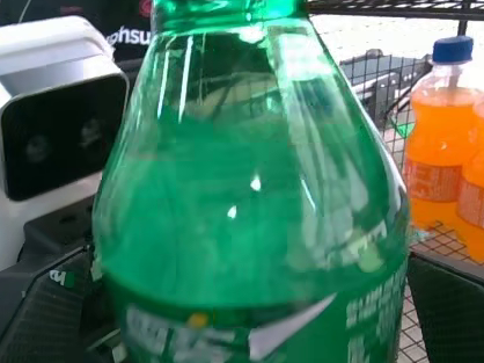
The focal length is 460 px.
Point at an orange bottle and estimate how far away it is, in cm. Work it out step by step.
Location: (440, 145)
Edges: (421, 228), (459, 36)
Size in pixels = √((459 − 421)² + (228 − 36)²) = 196 px
Actual size ≈ 15.8 cm
Distance = focal length × actual size ÷ size in pixels = 460 × 15.8 ÷ 196 = 37.1 cm
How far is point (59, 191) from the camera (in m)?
0.15
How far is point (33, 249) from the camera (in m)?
0.14
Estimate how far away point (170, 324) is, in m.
0.08
